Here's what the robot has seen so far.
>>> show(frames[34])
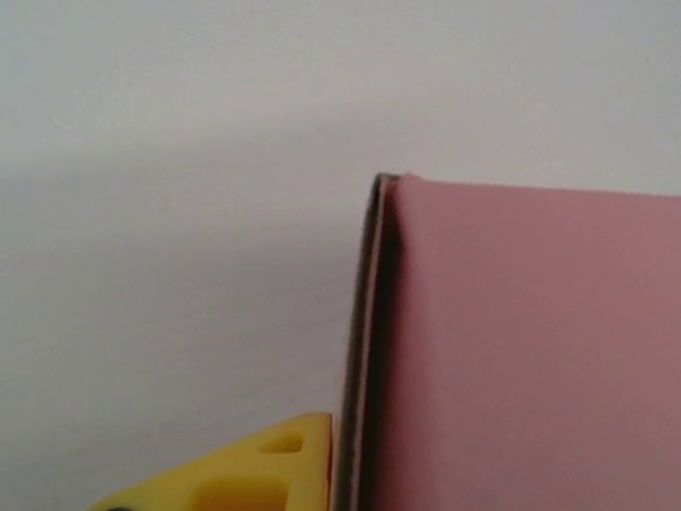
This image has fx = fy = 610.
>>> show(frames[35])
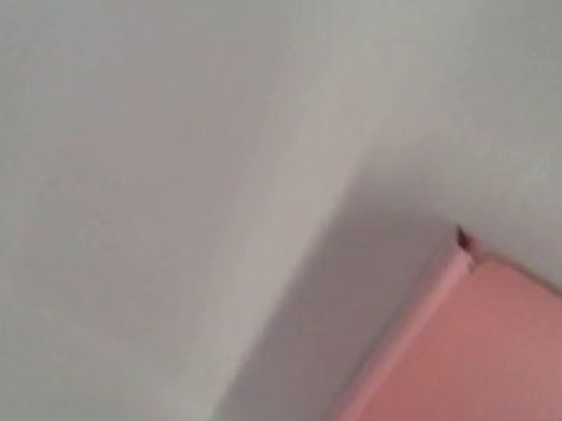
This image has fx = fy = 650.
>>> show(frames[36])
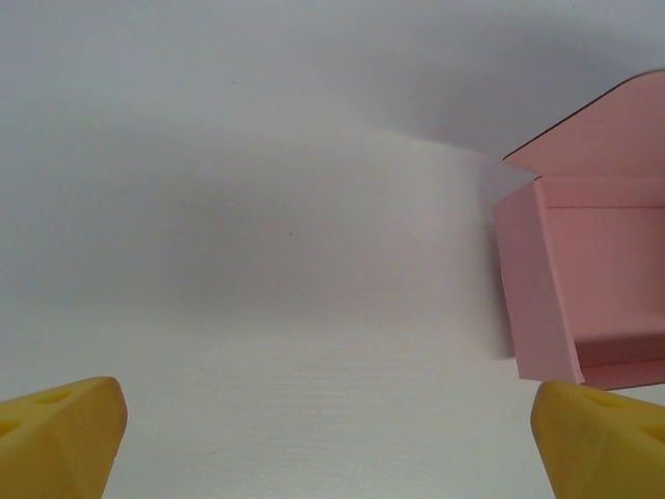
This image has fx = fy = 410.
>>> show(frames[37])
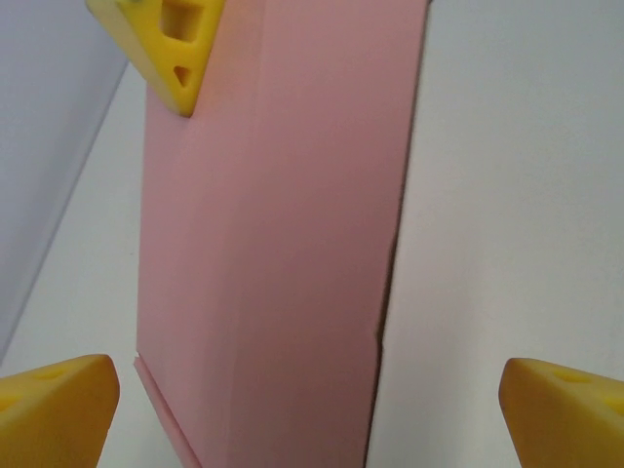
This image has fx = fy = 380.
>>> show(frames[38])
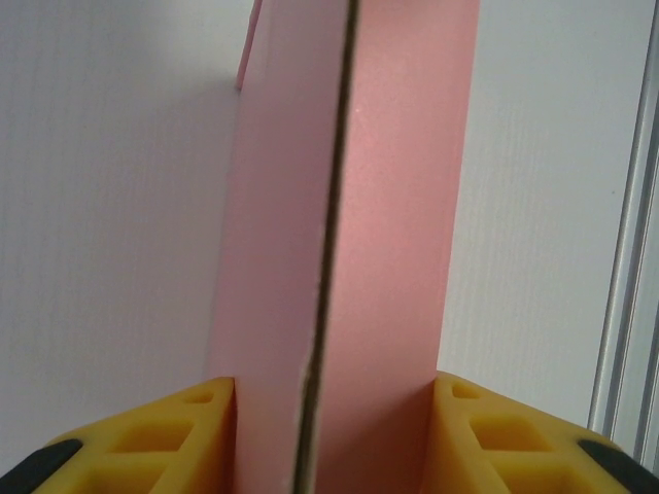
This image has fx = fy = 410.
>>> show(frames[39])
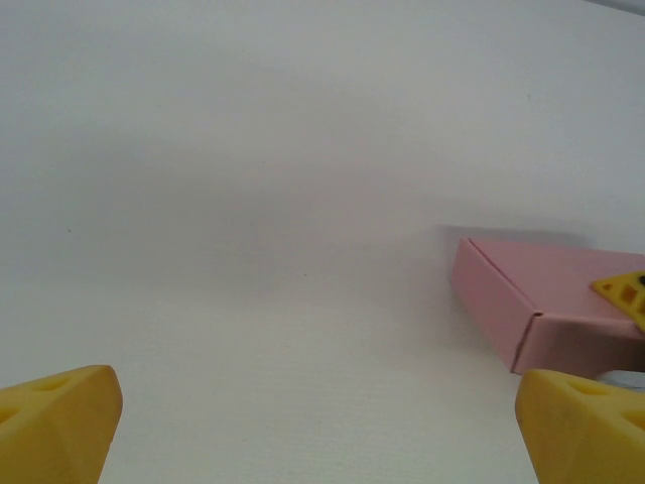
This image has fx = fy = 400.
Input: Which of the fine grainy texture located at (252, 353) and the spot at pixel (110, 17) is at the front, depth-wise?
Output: The closer one is the fine grainy texture located at (252, 353).
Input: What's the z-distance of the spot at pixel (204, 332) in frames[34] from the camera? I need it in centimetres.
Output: Somewhere near 14.7 centimetres.
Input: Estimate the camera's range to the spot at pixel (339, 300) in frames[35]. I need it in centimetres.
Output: Close to 22.2 centimetres.
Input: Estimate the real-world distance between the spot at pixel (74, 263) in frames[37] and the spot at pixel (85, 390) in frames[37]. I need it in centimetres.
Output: Somewhere around 40.7 centimetres.
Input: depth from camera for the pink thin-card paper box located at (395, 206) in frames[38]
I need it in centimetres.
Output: That's 7.3 centimetres.
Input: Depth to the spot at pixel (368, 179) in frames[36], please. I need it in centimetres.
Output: That's 24.5 centimetres.
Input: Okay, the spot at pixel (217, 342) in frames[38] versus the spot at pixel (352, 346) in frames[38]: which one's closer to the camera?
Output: Closer: the spot at pixel (352, 346) in frames[38]
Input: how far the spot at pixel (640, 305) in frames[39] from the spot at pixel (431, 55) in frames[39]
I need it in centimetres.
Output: 29.3 centimetres
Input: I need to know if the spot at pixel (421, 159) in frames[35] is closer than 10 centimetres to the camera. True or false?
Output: False
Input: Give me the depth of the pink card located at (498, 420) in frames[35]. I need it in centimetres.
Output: The depth is 22.2 centimetres.
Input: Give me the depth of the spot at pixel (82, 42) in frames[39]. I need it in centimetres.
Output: Estimated at 30.8 centimetres.
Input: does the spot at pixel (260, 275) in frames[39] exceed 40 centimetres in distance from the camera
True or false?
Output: False
